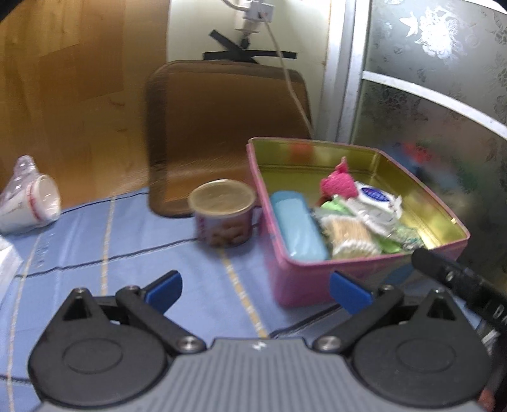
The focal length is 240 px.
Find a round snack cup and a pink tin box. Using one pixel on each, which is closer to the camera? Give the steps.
Round snack cup: at (225, 215), depth ≈ 26.6 cm
Pink tin box: at (304, 276), depth ≈ 19.6 cm
Compare the depths: 19.6 < 26.6
Closer: pink tin box
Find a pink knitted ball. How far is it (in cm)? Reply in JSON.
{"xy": [337, 187], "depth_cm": 35.9}
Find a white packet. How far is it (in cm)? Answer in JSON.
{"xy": [377, 196], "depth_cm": 39.5}
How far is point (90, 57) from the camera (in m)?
0.264
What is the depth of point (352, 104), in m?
0.534
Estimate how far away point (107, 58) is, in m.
0.285
